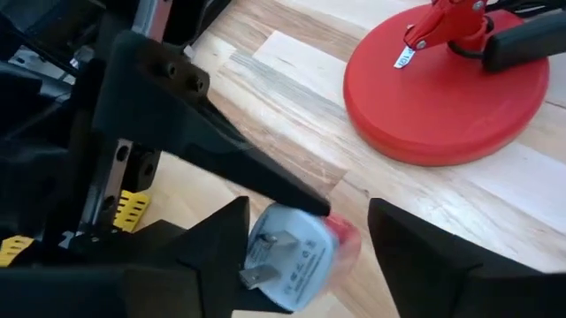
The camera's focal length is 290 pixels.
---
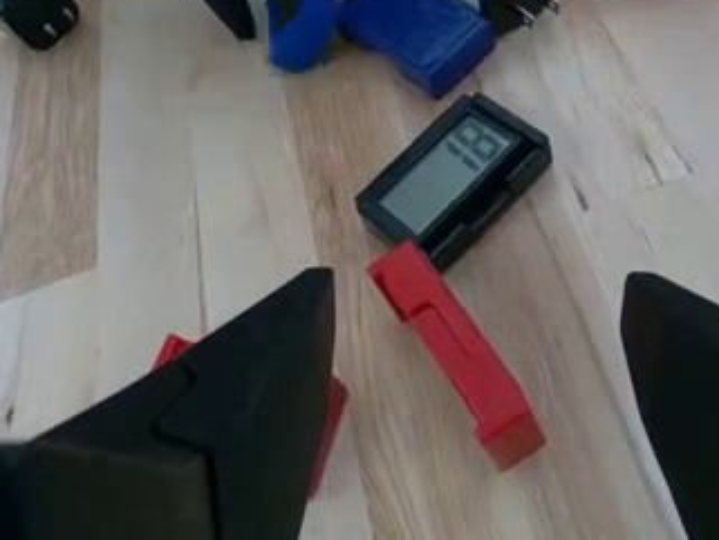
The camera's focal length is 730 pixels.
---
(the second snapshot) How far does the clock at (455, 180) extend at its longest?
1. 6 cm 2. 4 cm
1.
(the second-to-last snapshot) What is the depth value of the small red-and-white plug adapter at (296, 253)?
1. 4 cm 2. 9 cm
2.
